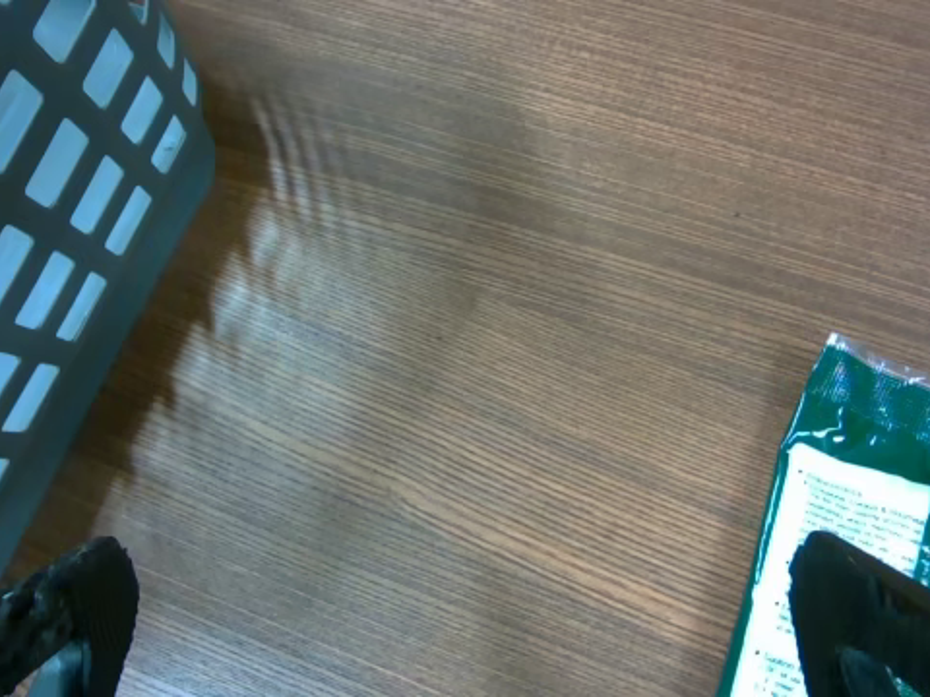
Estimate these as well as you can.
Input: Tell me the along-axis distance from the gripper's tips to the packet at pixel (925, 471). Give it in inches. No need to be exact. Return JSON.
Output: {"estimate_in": 5}
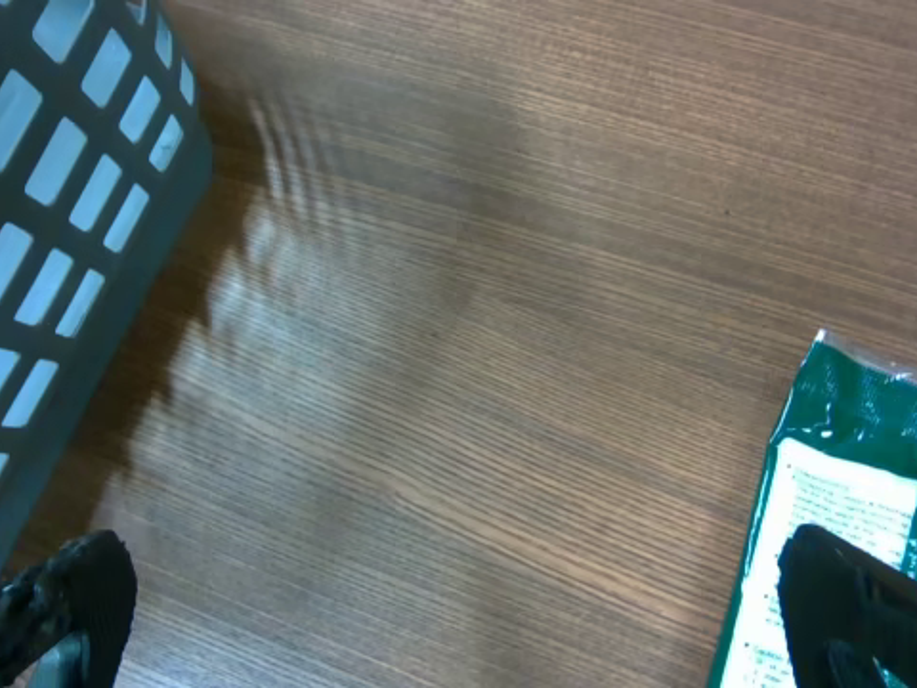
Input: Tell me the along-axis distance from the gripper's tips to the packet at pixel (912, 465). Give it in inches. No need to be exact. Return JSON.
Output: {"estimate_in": 5}
